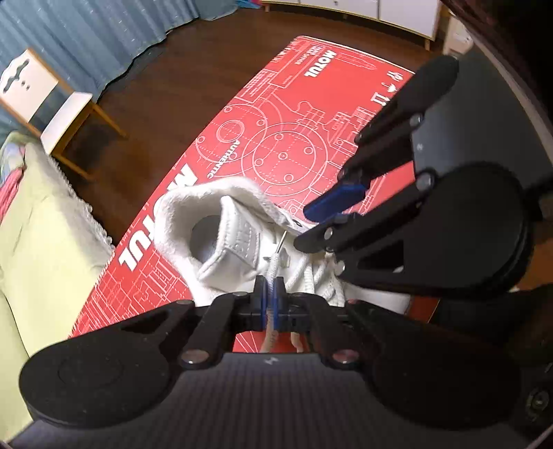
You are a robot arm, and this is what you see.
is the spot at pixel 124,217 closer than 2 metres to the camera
Yes.
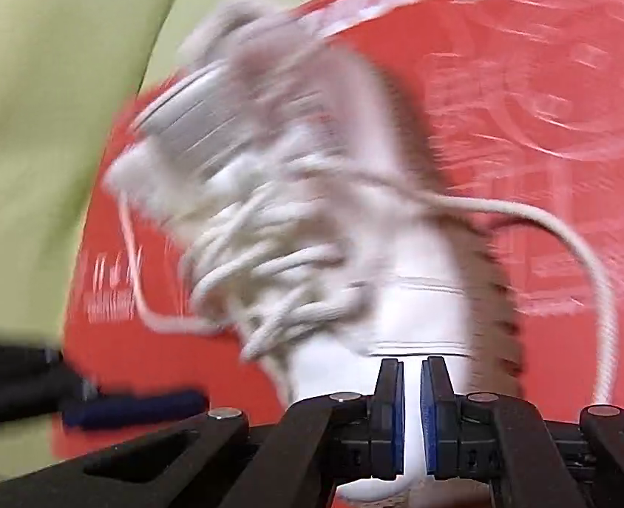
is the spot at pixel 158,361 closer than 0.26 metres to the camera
No.
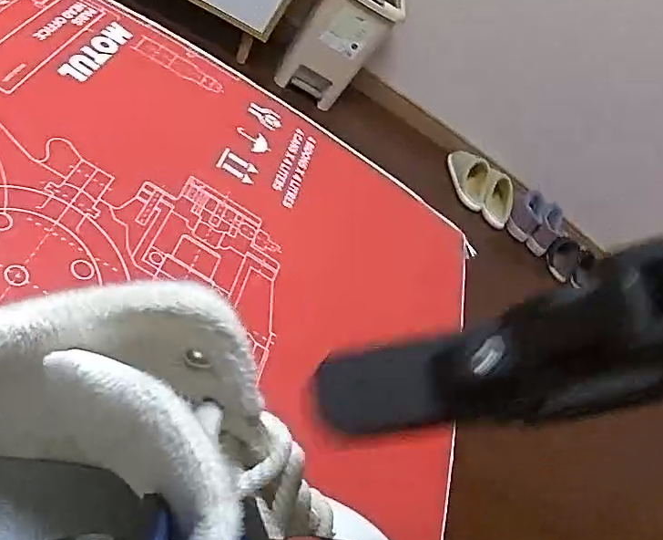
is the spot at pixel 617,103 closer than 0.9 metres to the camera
No.
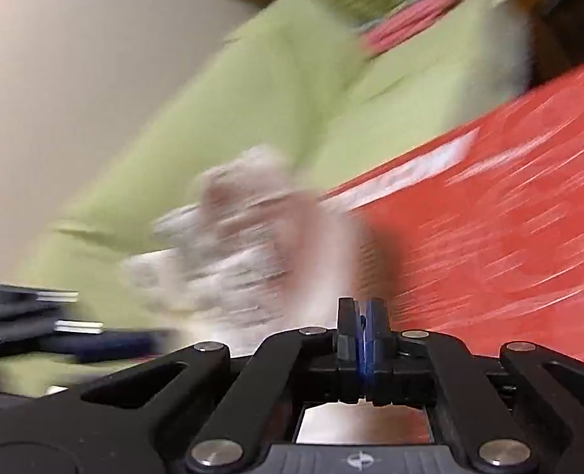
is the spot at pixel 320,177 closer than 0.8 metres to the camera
No.
